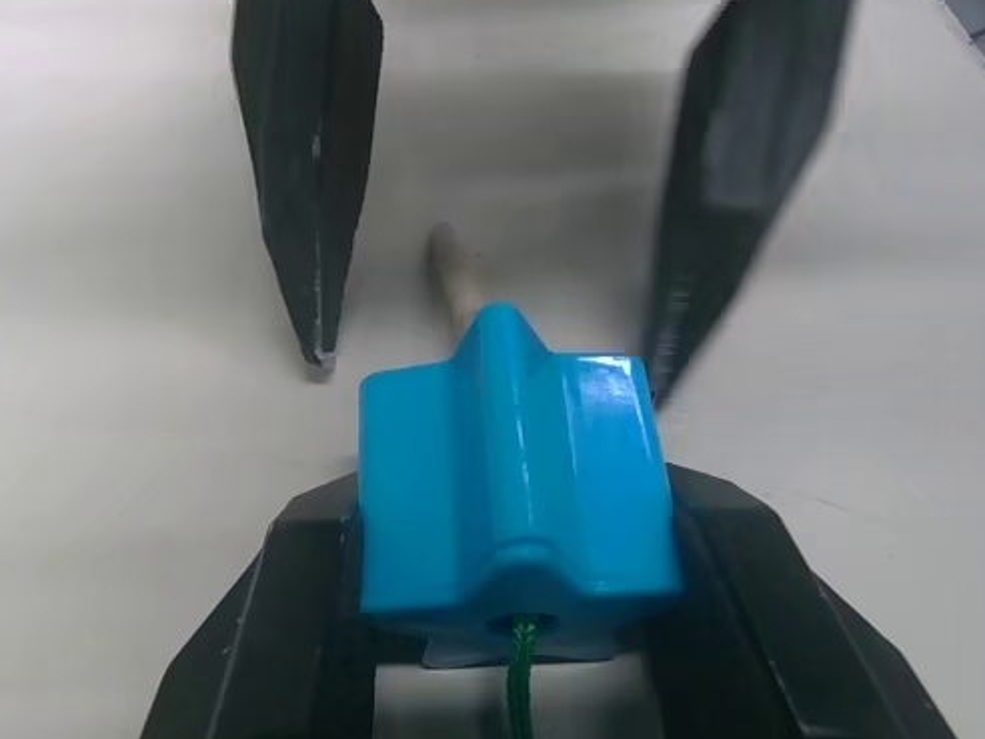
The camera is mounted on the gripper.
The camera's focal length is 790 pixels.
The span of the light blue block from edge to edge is 3.1 cm.
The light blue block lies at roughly 7.0 cm from the camera.
